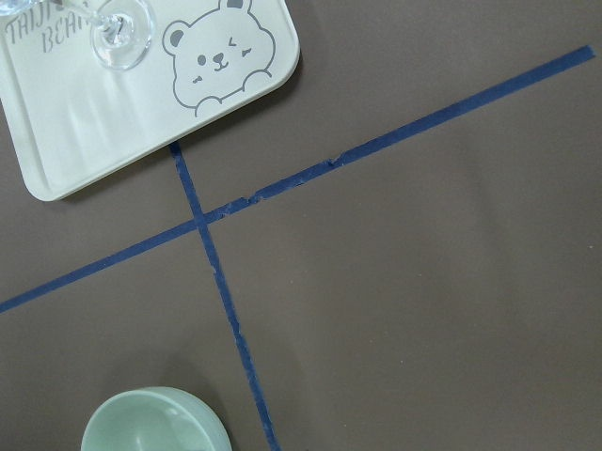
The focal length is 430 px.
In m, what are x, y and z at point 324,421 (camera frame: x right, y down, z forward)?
(0.019, 0.162, 0.357)

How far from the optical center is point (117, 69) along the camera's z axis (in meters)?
0.415

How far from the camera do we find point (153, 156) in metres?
0.405

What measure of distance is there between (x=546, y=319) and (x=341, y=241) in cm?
15.6

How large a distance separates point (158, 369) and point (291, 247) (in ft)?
0.577

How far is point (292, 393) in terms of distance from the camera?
1.199ft

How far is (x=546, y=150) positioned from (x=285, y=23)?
0.738 ft

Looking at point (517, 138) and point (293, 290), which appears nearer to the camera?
point (517, 138)

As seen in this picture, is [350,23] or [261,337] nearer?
[350,23]

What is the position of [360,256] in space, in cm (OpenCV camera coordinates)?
(4.7, 2.6, 34.6)

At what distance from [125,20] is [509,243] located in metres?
0.387

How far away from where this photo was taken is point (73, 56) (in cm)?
43.2

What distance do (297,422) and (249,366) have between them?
61 millimetres

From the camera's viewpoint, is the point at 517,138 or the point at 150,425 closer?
the point at 517,138

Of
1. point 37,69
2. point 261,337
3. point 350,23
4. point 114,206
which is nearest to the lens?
point 350,23

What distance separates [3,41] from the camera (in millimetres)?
457

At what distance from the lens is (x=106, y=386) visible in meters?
0.425

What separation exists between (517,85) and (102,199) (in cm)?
37.5

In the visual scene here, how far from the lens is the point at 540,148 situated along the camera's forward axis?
1.001ft

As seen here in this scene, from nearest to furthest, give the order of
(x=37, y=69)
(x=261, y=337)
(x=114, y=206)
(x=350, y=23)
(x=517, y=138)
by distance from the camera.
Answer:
1. (x=517, y=138)
2. (x=350, y=23)
3. (x=261, y=337)
4. (x=114, y=206)
5. (x=37, y=69)

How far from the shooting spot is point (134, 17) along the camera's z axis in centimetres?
40.5

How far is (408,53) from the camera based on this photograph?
0.332m

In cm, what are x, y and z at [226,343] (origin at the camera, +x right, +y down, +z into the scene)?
(-6.7, 10.6, 38.4)
